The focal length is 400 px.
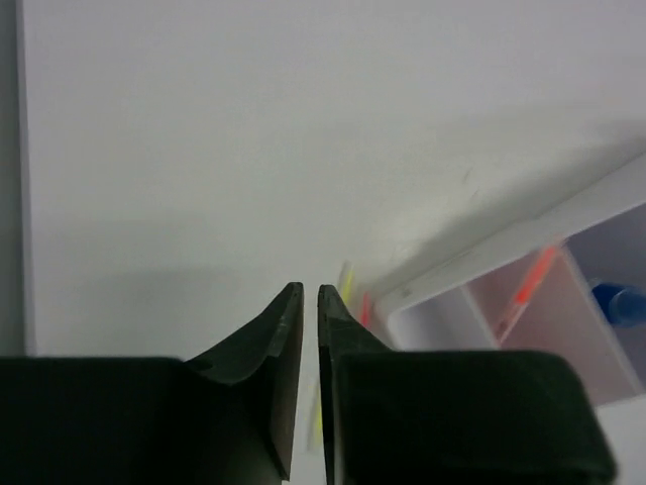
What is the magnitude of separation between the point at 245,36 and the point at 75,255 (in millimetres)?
219

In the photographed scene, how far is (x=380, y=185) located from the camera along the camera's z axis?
315mm

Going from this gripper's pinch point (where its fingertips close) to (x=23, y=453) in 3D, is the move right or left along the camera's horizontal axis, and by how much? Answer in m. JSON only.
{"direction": "left", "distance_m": 0.017}

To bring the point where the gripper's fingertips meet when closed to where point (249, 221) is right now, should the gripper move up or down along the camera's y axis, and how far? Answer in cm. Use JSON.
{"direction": "up", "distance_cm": 3.7}

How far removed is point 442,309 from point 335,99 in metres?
0.187

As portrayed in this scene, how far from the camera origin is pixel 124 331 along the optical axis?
1.007ft

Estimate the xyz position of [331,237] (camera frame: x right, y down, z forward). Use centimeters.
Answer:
(0.5, -0.8, 31.3)

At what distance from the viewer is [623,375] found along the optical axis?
0.678 feet

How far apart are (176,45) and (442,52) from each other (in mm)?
215

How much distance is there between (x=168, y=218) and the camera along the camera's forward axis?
309 mm

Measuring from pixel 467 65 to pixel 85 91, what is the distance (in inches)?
12.10

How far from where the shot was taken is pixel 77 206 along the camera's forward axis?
0.307m

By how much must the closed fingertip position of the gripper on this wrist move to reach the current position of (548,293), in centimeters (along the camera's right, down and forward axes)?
(12.9, 0.9, 6.7)

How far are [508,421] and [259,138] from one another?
0.306 m

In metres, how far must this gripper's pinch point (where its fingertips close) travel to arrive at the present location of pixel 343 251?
0.165

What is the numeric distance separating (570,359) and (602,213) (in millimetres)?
84

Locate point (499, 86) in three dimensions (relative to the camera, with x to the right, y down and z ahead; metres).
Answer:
(0.141, -0.131, 0.319)

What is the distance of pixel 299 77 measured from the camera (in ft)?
1.031

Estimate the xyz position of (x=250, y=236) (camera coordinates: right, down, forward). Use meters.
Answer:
(-0.059, -0.009, 0.311)

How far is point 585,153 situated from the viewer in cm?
32.0

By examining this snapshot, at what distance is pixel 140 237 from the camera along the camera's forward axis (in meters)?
0.308

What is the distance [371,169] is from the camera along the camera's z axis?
0.315 metres
